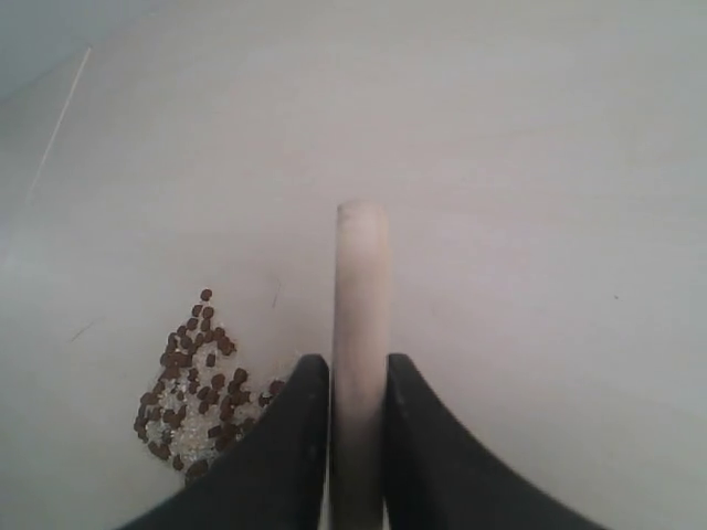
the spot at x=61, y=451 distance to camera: 0.417 meters
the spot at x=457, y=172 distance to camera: 0.238 meters
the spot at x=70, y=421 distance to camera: 0.424 meters
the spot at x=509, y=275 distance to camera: 0.203 meters
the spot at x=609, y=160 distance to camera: 0.192 meters
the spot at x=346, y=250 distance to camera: 0.099 meters
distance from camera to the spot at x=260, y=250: 0.323 meters
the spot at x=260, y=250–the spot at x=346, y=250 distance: 0.230 meters
